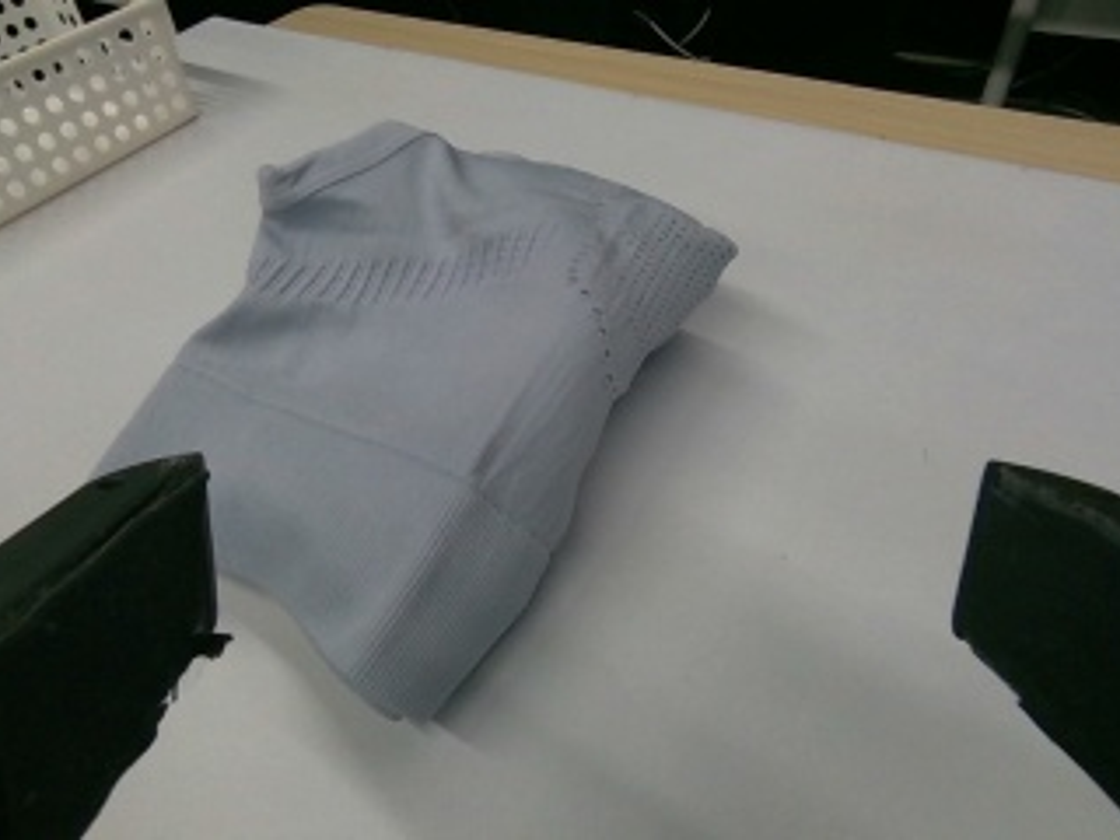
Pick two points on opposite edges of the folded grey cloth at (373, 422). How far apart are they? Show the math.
Real size ≈ 16.2 cm
Edges: (270, 597), (528, 163)
Size in the image = √((528 − 270)² + (597 − 163)²) = 505 px
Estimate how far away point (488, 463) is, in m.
0.197
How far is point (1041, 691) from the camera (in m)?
0.074
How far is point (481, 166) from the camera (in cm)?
26.7
